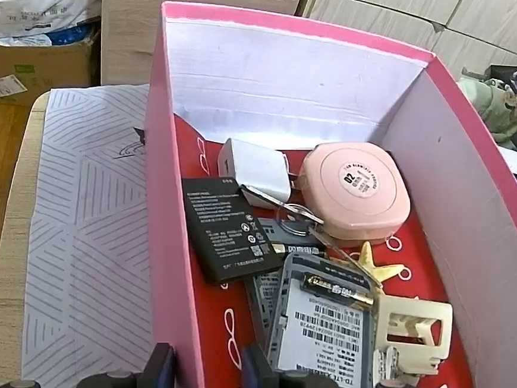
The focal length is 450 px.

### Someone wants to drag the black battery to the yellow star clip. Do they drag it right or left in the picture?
right

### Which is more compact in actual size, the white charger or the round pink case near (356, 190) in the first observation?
white charger

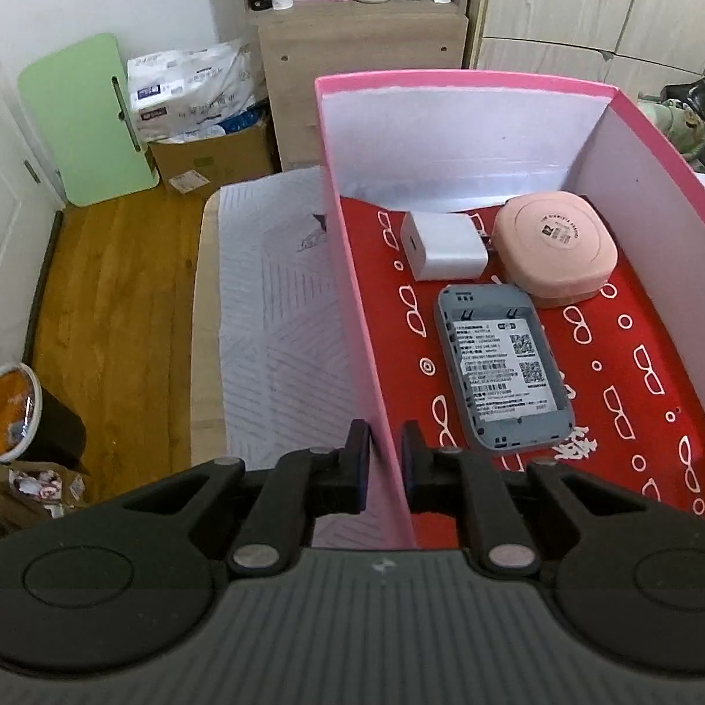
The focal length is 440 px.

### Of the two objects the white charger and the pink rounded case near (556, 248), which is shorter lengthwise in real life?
white charger

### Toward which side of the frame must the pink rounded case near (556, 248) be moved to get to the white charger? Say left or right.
left

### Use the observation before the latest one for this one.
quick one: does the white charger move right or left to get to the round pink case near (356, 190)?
right

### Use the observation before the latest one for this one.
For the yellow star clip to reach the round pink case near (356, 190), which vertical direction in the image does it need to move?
up

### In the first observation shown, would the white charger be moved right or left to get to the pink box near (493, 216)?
right

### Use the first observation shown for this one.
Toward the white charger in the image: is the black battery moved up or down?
up

